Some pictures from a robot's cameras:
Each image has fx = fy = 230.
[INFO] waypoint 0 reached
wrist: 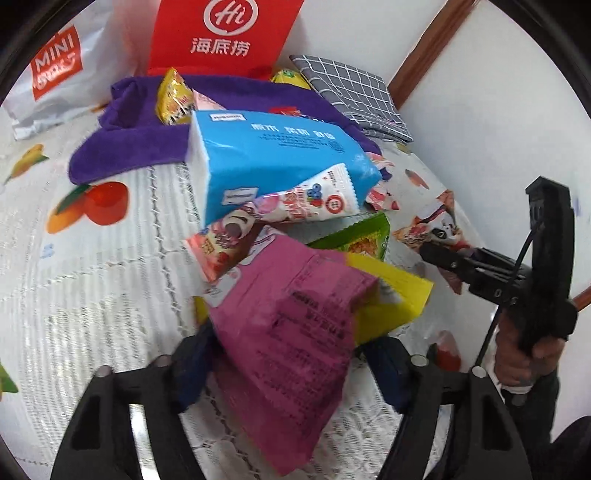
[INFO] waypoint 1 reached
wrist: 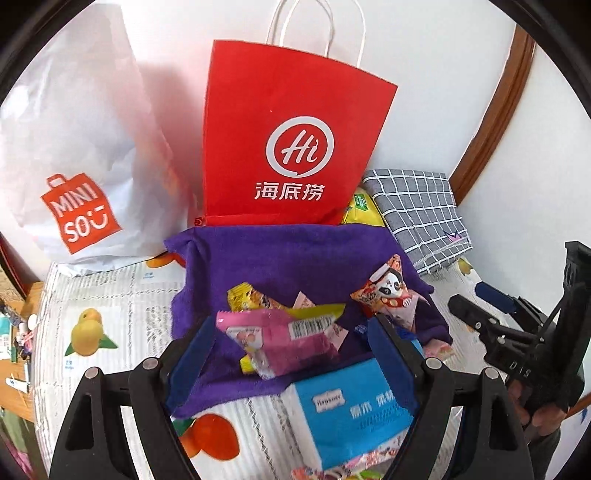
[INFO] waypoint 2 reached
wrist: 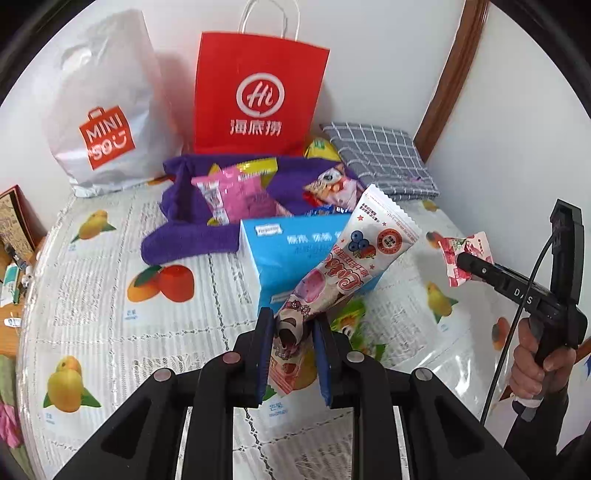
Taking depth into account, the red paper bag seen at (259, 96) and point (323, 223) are 26.1 centimeters apart.
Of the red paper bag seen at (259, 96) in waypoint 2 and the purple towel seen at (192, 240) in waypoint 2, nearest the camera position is the purple towel.
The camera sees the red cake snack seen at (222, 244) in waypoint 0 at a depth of 12.6 centimeters.
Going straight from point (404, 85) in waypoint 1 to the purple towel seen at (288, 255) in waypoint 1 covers 38.7 centimeters.
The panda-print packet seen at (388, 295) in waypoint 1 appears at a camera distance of 24.5 centimeters.
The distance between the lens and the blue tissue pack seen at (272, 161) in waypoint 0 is 13.1 centimeters.
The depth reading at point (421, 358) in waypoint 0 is 7.1 centimeters.
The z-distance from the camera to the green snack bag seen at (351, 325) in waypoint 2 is 17.2 centimeters.
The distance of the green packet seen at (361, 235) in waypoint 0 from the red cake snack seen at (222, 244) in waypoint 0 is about 8.3 centimeters.
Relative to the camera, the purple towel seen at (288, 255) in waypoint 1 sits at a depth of 33.3 centimeters.
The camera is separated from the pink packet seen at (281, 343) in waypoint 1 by 16.6 centimeters.
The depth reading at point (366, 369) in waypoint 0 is 13.7 centimeters.
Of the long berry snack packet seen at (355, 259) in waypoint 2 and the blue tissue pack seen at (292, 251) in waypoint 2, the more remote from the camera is the blue tissue pack.
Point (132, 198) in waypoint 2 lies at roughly 30.5 centimeters from the camera.
